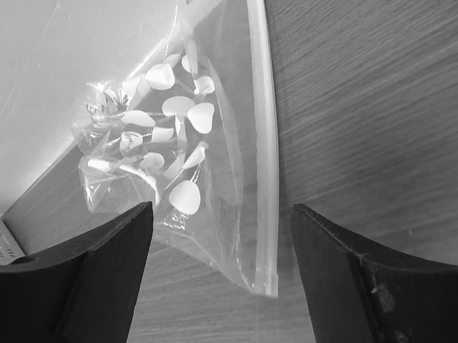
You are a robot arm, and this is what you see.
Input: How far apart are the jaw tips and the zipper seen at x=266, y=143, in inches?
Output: 2.1
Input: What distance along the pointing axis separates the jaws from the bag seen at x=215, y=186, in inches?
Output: 2.3
